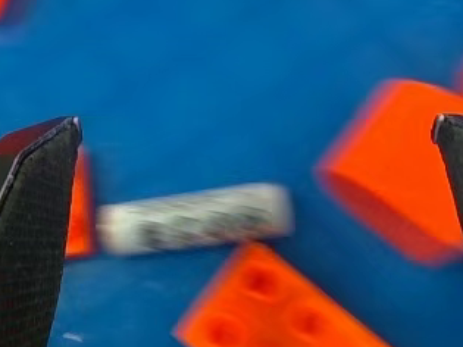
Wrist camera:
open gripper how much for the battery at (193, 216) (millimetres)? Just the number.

14

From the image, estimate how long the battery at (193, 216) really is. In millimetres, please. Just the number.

50

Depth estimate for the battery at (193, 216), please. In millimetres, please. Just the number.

141

